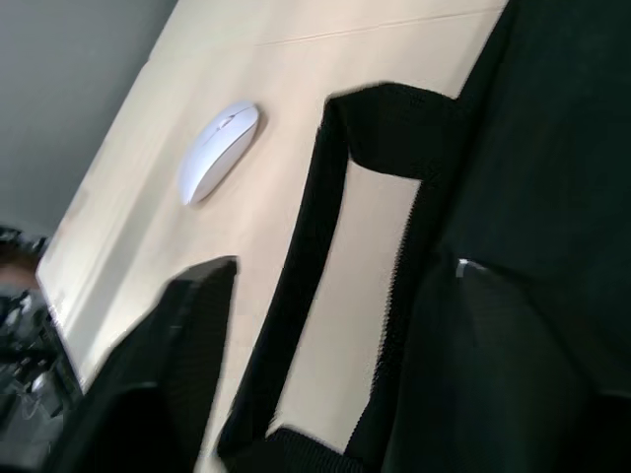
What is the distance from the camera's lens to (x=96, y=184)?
22.32 inches

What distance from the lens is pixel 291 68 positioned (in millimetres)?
325

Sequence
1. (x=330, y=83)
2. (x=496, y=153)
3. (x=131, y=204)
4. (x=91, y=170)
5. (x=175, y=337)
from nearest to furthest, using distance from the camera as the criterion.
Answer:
(x=175, y=337) → (x=496, y=153) → (x=330, y=83) → (x=131, y=204) → (x=91, y=170)

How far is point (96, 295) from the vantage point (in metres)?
0.41

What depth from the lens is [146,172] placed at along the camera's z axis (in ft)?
1.48

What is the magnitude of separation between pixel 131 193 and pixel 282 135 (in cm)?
25.2

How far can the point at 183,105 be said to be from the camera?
45.3cm

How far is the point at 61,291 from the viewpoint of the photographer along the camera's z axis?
488mm

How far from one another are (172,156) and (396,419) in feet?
1.22

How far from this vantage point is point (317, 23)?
12.82 inches

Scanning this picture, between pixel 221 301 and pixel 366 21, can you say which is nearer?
pixel 221 301

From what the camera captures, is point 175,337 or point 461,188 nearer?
point 175,337

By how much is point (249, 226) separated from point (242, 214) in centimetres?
1.7

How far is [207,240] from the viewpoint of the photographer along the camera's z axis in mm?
308

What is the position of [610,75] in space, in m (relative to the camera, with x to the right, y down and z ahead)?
(0.095, -0.051, 0.122)

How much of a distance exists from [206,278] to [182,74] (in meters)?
0.49

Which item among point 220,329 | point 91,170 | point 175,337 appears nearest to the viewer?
point 175,337

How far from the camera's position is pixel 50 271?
55.1 centimetres

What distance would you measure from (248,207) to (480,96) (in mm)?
180

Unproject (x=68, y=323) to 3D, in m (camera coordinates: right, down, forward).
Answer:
(-0.275, 0.099, 0.429)

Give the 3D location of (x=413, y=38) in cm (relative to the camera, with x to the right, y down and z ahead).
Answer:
(6.3, -12.4, 24.1)

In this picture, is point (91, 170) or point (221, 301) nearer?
point (221, 301)

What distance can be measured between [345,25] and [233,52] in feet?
0.56
